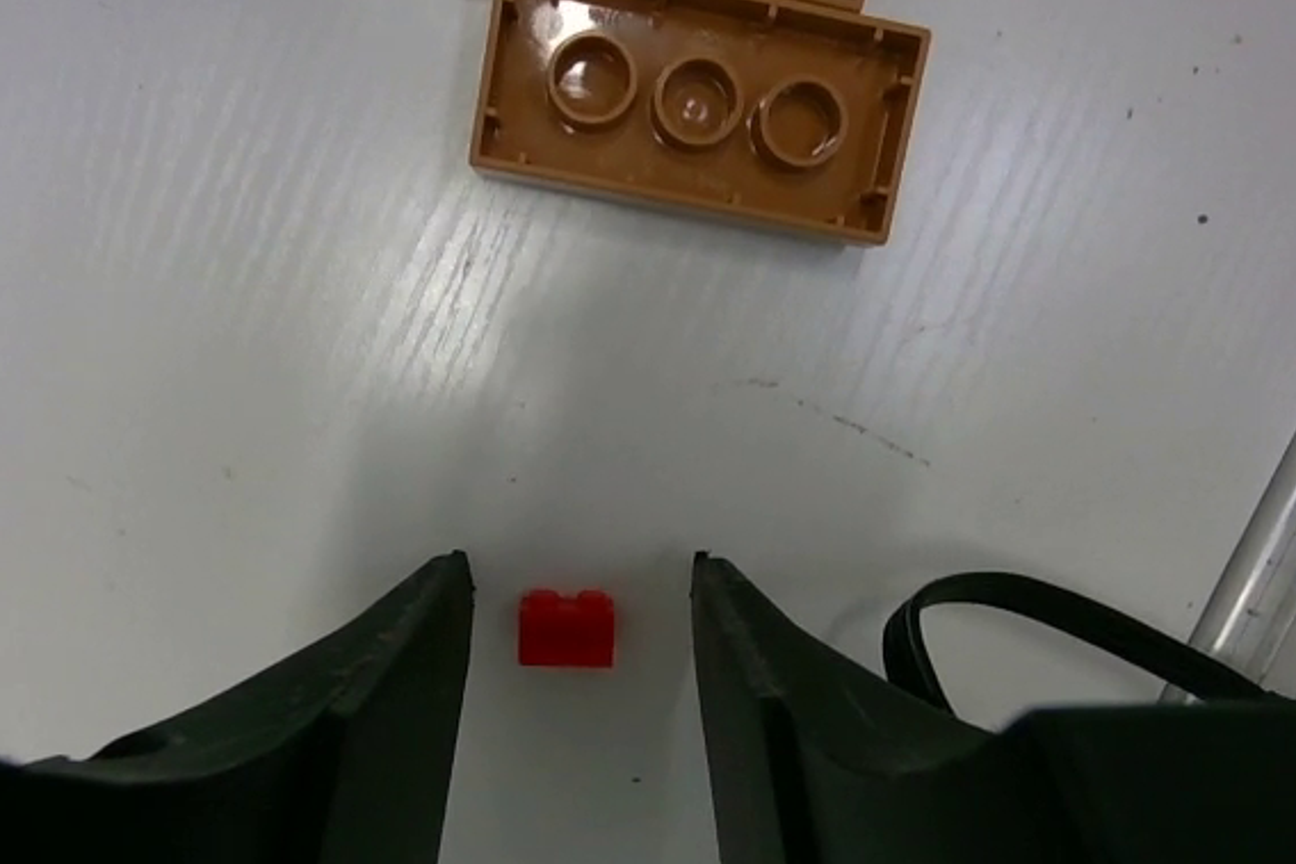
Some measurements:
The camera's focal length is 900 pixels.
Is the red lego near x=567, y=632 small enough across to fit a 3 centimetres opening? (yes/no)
yes

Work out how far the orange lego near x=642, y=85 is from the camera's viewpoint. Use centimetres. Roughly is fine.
About 13 centimetres.

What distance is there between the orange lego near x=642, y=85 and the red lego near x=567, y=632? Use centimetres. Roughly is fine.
roughly 9 centimetres

